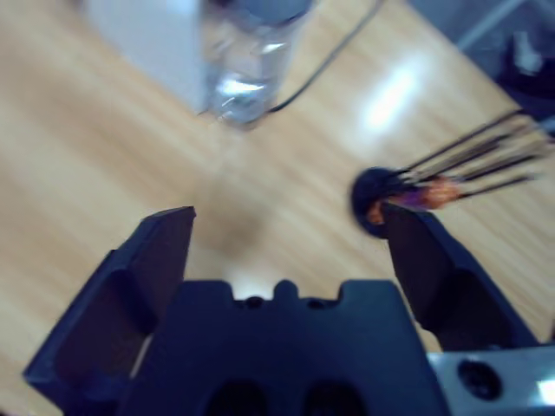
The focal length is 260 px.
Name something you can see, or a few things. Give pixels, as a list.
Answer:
- capsule rack (381, 204)

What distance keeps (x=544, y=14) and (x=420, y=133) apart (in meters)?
1.81

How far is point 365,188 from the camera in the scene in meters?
0.38

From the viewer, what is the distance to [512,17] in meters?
1.44

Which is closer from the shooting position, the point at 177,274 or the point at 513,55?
the point at 177,274

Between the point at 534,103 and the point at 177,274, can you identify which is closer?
the point at 177,274

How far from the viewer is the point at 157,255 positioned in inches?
3.32

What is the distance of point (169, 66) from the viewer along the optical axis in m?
0.29

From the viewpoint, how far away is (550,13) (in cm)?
128.3

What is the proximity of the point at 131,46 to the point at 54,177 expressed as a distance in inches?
6.95

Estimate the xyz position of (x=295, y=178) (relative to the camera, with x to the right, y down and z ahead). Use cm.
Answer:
(1.5, -5.8, 36.1)

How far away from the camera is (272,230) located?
0.34 m

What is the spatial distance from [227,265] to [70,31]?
0.36m

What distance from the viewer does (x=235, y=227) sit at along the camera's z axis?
0.33 metres

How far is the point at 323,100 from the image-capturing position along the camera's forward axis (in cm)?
39.1

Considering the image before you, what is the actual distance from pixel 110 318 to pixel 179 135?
311 mm

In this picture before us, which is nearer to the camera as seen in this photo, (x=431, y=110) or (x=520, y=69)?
(x=431, y=110)

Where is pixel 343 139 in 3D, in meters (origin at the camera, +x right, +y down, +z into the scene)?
(0.090, -0.123, 0.389)
